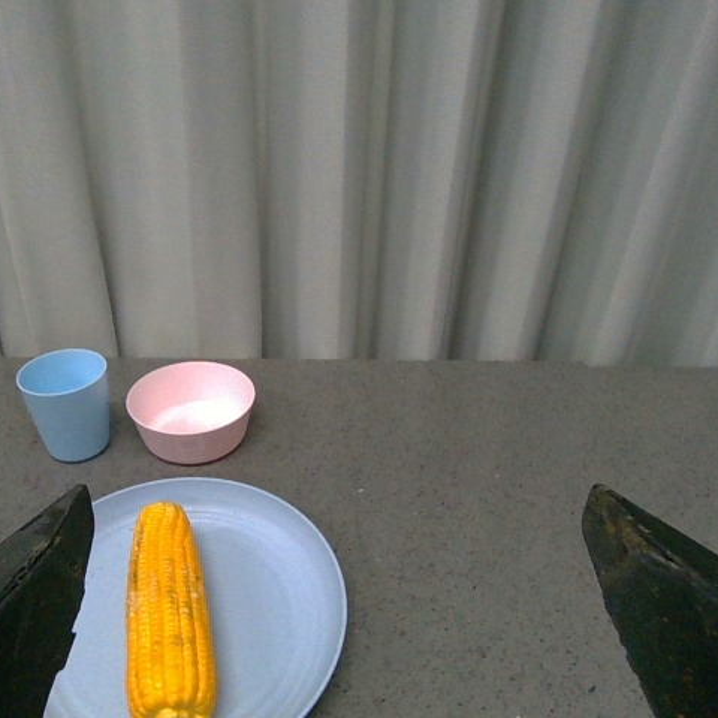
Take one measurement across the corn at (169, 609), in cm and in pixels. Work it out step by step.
True size ~ 4.9 cm
Edges: (126, 609), (208, 609)
Apparent size = 208 - 126 = 82 px
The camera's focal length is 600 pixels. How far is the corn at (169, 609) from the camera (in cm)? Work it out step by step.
Distance from the camera = focal length * true size / apparent size = 600 * 4.9 / 82 = 35.9 cm
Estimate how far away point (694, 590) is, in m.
0.075
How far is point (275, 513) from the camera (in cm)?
45.7
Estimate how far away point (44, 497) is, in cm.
50.8
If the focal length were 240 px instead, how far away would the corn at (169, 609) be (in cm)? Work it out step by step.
Distance from the camera = focal length * true size / apparent size = 240 * 4.9 / 82 = 14.3 cm
